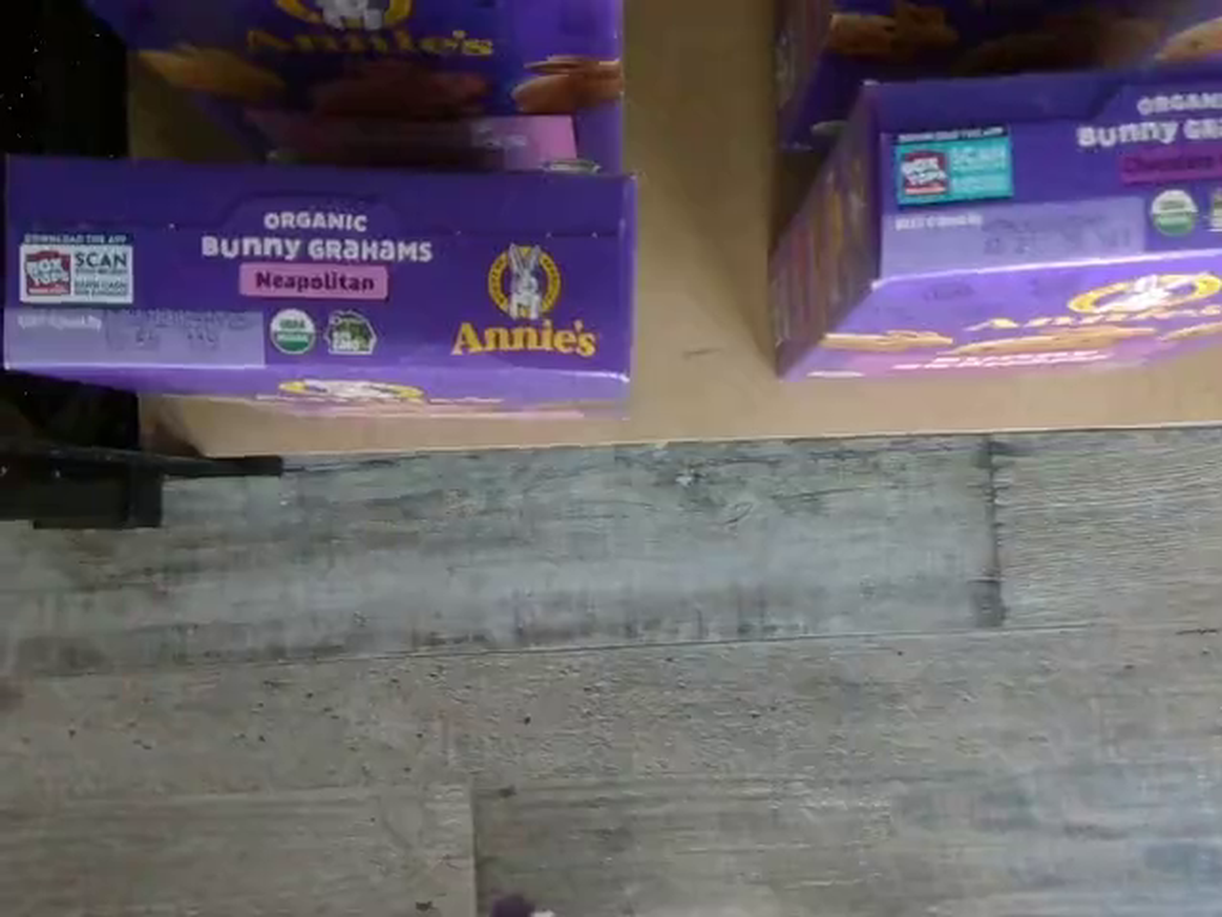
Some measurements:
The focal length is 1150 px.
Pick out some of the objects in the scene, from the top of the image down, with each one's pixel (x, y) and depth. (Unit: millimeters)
1. purple cracker box: [493, 85]; 338 mm
2. purple cracker box: [1033, 220]; 250 mm
3. purple cracker box: [308, 289]; 250 mm

